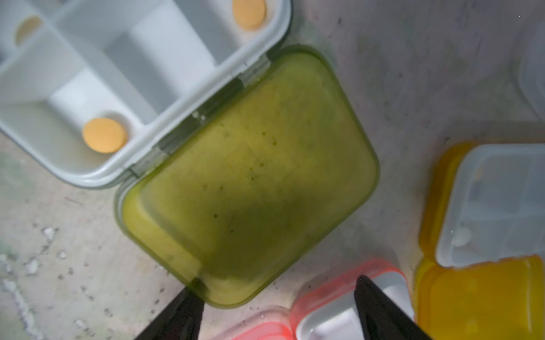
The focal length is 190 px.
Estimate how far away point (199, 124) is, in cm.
7.8
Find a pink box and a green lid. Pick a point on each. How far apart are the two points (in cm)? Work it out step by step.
Pink box: pixel (324, 306), depth ≈ 10.3 cm
Green lid: pixel (250, 182), depth ≈ 8.8 cm
Gap across the image ≈ 7.3 cm
Depth gap = 10.3 - 8.8 = 1.5 cm
Distance = √(gap across the image² + depth gap²) = √(7.3² + 1.5²) = 7.5 cm
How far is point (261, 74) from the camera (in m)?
0.079
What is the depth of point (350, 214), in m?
0.105
